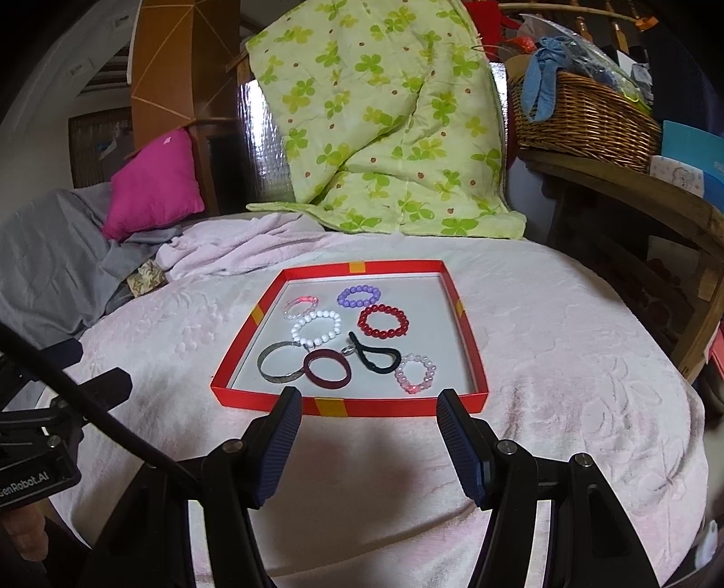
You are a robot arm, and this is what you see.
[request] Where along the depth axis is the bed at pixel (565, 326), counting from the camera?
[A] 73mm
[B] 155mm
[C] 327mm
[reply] C
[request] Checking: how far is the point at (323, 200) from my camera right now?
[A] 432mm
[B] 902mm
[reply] B
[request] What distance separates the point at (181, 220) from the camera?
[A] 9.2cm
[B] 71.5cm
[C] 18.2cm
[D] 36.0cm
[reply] B
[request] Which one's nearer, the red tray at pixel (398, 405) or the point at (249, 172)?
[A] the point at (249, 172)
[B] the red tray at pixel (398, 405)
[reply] B
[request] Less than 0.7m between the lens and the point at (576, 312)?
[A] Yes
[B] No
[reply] A
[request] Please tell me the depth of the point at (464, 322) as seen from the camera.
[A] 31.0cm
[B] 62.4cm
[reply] A
